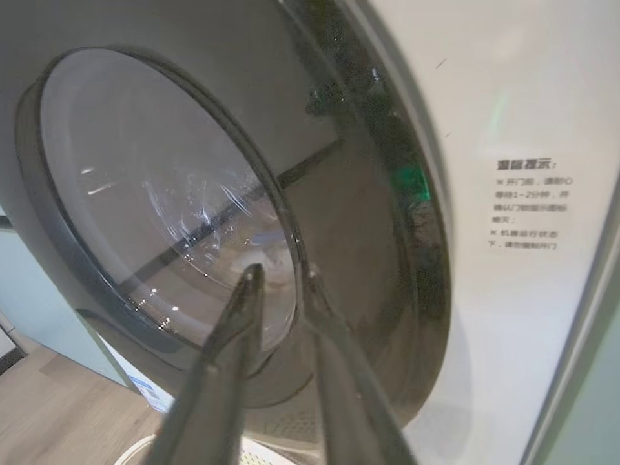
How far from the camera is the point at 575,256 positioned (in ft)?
0.450

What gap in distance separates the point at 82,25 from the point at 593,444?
34.6 cm

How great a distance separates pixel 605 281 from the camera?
139mm

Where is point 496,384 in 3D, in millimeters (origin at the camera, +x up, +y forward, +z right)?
(-90, 192, 110)

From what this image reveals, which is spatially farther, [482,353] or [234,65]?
[482,353]

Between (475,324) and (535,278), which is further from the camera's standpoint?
(475,324)

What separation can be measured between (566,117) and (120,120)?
20.0cm

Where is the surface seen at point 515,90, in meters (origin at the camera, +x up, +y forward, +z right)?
(0.050, 0.114, 0.072)

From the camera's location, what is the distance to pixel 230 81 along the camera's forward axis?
110 millimetres

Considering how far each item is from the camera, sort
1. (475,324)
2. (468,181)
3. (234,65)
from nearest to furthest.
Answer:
(234,65) < (468,181) < (475,324)

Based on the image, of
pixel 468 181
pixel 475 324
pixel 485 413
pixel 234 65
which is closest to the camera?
pixel 234 65

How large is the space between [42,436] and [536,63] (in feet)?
3.168

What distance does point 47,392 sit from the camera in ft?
2.323

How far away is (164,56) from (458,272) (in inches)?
6.38

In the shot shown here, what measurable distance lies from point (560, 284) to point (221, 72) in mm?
168

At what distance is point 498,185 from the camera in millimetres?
133

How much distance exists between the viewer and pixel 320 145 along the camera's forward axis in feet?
0.364

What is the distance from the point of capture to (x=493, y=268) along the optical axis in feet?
0.503

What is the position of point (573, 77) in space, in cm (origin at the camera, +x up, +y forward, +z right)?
(5.1, 10.6, 8.6)

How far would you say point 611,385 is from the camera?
16.5cm

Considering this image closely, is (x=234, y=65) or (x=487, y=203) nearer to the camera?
(x=234, y=65)

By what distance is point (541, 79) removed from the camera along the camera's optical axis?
0.358 feet

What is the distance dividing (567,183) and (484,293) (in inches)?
2.49
